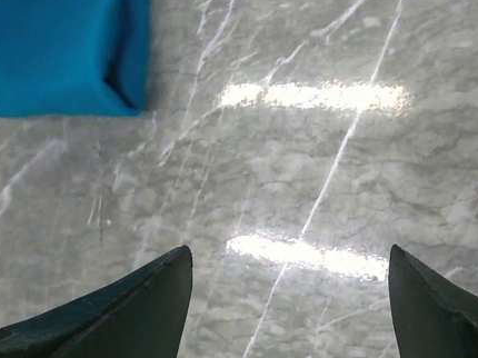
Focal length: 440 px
Do we move right or left to line up with the cloth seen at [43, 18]?
Left.
